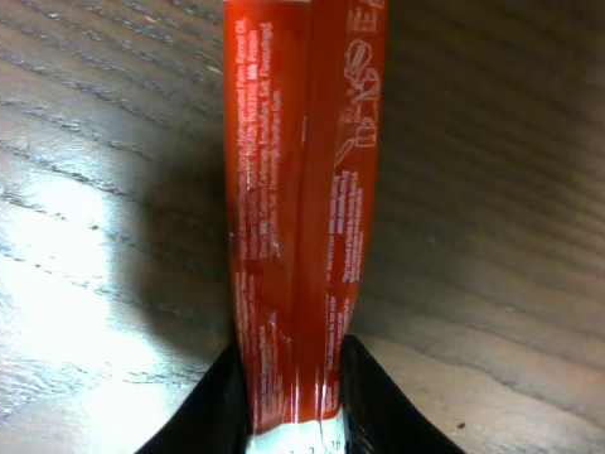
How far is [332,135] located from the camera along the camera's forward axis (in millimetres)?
76

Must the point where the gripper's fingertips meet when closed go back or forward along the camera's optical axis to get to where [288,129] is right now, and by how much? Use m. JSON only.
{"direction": "back", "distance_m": 0.022}

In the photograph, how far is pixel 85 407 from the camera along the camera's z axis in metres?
0.09

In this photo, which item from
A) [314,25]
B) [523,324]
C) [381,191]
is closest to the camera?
[314,25]

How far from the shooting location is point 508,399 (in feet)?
0.39

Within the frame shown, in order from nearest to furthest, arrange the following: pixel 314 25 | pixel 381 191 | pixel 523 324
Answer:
pixel 314 25, pixel 381 191, pixel 523 324

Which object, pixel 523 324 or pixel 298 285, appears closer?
pixel 298 285

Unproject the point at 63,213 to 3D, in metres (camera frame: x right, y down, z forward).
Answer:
(-0.047, -0.003, 0.077)

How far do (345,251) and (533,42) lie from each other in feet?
0.19

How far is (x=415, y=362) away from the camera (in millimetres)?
107

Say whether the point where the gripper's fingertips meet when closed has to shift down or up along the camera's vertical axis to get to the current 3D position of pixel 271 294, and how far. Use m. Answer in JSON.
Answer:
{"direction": "up", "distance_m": 0.021}

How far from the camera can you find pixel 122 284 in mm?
85

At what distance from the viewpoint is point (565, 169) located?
0.10 m

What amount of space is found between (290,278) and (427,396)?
2.29 inches

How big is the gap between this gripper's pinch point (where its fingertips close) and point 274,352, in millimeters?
11

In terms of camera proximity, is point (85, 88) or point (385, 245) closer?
point (85, 88)

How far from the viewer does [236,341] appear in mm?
94

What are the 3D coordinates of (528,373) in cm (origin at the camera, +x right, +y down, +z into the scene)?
(6.2, 4.1, 11.6)

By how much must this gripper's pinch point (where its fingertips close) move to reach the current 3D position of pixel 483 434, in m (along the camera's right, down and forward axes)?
(0.058, 0.026, 0.026)

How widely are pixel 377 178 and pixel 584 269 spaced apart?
0.205 feet

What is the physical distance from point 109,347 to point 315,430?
0.05m

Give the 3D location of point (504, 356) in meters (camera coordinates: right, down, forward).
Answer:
(0.054, 0.035, 0.112)

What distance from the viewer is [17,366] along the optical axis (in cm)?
8.6

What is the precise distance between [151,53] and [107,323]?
0.06 m

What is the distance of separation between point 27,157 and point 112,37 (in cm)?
2.7

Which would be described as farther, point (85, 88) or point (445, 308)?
point (445, 308)

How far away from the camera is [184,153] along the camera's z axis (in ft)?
0.26
